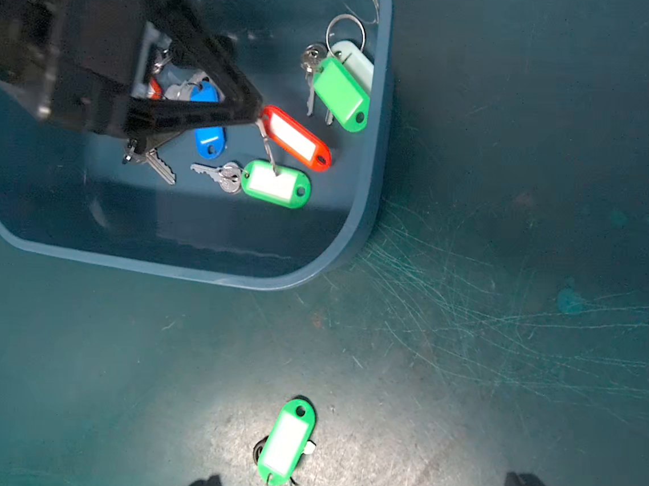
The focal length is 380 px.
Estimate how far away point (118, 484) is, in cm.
27.6
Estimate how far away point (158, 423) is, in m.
0.269
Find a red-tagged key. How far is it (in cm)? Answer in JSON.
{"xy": [288, 131], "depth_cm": 23.1}
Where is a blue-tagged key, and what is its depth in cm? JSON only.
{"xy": [213, 148], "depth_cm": 26.3}
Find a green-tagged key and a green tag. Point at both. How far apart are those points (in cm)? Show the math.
Green-tagged key: at (281, 188), depth ≈ 24.3 cm
Green tag: at (296, 421), depth ≈ 23.5 cm
Difference across the image ≈ 13.5 cm
Depth difference = 24.3 − 23.5 = 0.8 cm
Straight-line distance = √(difference across the image² + depth difference²) = √(13.5² + 0.8²) = 13.5 cm
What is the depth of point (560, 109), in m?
0.207
